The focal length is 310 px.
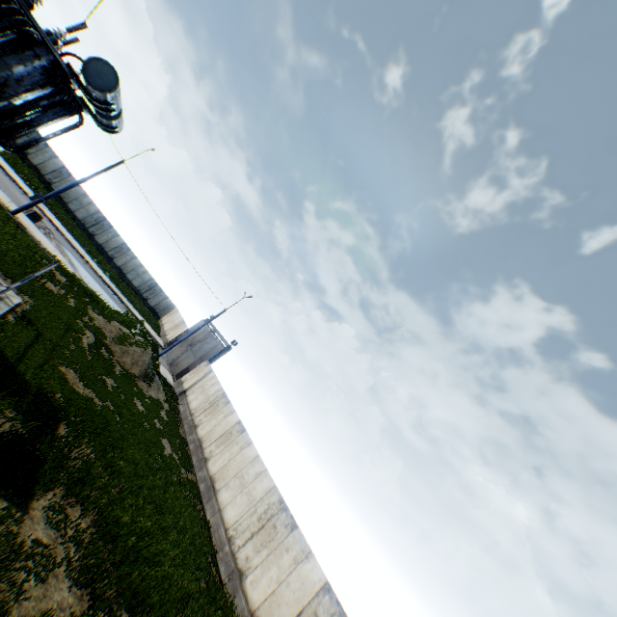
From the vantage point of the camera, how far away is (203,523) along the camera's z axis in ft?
48.4

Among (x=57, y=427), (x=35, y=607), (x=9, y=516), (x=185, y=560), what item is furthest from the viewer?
(x=185, y=560)

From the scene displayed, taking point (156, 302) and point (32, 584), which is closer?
point (32, 584)

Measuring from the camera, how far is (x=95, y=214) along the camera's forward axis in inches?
1641

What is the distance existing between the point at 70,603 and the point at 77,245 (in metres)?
33.9

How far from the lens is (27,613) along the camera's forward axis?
5875mm

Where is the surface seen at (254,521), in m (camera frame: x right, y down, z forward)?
(-2.54, 9.91, 14.38)

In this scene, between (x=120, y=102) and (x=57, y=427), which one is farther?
(x=57, y=427)

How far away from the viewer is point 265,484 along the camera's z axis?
15.7 metres

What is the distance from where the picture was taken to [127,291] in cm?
4003

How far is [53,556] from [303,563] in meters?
8.68

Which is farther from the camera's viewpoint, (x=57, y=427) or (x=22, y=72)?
(x=57, y=427)

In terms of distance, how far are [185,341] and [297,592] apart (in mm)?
29554

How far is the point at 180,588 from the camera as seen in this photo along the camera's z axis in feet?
32.8

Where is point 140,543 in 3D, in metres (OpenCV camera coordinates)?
(-5.21, 7.28, 9.56)

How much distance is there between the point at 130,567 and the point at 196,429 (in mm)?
13528

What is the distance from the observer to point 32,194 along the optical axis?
95.0ft

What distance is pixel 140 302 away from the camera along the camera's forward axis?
4309cm

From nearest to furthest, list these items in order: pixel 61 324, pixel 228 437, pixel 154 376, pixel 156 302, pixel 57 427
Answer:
pixel 57 427 < pixel 61 324 < pixel 228 437 < pixel 154 376 < pixel 156 302

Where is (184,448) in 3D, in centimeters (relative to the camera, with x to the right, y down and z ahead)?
(-787, 891, 1959)

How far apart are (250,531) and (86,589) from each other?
8.04 metres

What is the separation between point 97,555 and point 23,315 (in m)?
9.96
